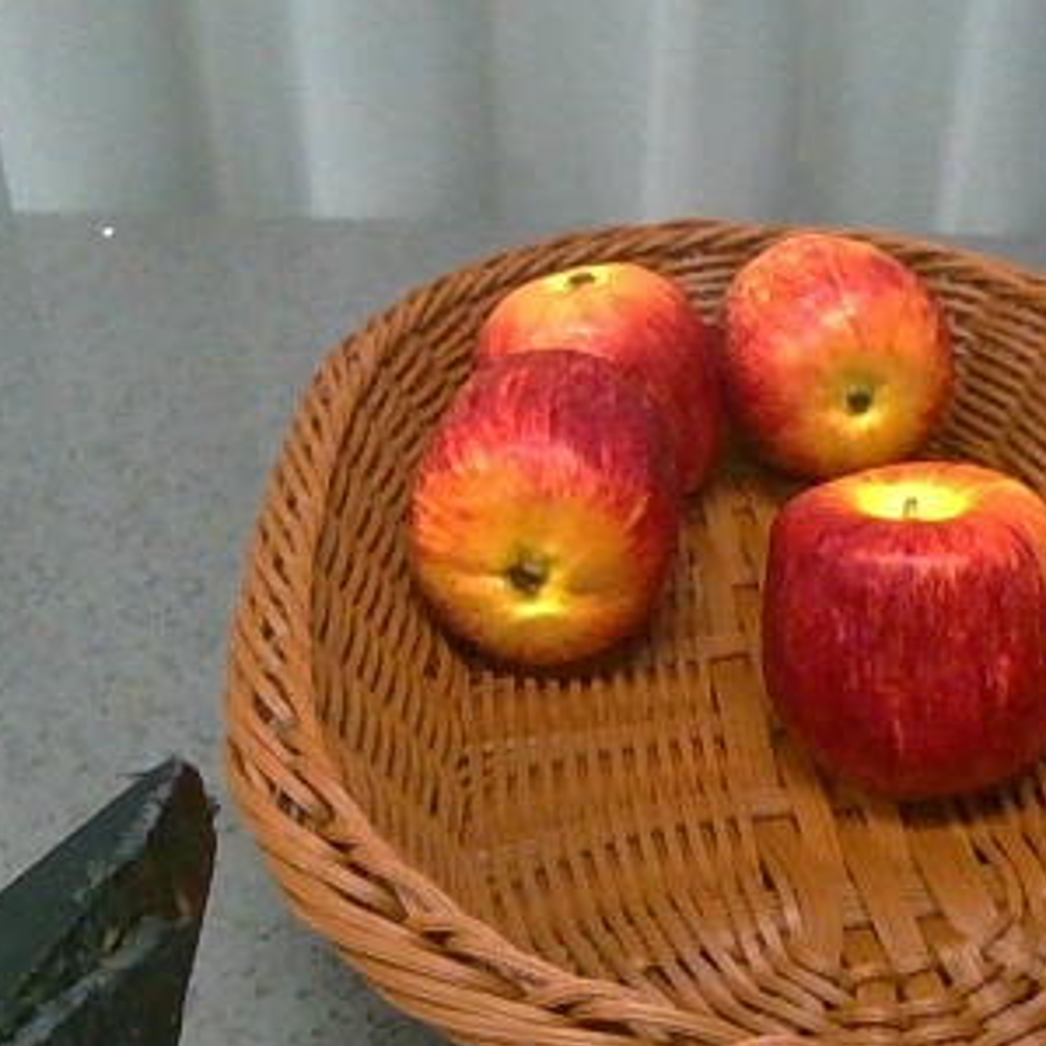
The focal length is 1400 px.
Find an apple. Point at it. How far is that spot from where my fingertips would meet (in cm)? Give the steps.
Where the fingertips would meet: at (769, 783), depth: about 10.2 cm
Apple: at (914, 575), depth: about 26.9 cm
Ahead = object depth - fingertip depth = 26.9 - 10.2 = 16.7 cm
Right of the fingertips: about 4.3 cm
Down from the fingertips: about -0.5 cm
Distance = sqrt(ahead^2 + right^2 + down^2) = sqrt(16.7^2 + 4.3^2 + (-0.5)^2) = 17.3 cm
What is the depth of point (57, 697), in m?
0.349
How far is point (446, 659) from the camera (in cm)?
33.1
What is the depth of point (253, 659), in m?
0.256
